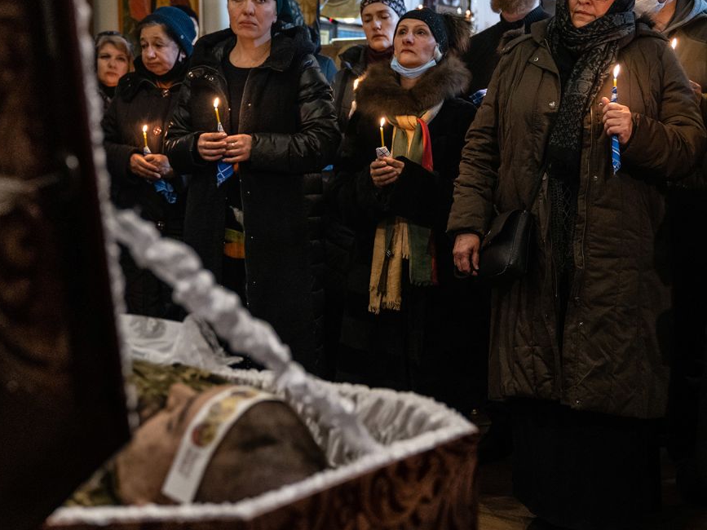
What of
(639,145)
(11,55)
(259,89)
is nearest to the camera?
(11,55)

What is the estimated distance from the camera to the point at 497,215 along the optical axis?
2.90m

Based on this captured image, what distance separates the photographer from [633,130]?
2550 millimetres

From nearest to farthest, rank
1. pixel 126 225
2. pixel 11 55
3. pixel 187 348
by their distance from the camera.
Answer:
pixel 11 55 < pixel 126 225 < pixel 187 348

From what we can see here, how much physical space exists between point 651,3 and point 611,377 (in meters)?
1.32

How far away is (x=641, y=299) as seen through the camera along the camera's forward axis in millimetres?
2660

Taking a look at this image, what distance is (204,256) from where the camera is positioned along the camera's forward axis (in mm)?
3548

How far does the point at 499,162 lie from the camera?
2970 millimetres

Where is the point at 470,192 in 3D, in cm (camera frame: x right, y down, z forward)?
(35, -22, 292)

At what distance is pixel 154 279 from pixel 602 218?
1.86m

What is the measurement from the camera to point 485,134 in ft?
9.73

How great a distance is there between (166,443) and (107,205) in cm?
29

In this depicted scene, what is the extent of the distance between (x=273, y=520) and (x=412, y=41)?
9.77 ft

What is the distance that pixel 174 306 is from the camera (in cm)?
383

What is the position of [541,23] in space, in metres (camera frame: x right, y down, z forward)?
(0.56, -0.72, 2.89)

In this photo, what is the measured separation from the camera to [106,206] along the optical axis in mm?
754

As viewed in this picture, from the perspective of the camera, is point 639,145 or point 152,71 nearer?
point 639,145

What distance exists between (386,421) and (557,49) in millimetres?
1965

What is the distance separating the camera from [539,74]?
2818 mm

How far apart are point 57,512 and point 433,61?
3016 mm

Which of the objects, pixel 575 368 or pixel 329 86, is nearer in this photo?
pixel 575 368

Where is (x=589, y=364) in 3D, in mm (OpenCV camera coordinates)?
(642, 269, 2669)

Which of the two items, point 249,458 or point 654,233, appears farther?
point 654,233
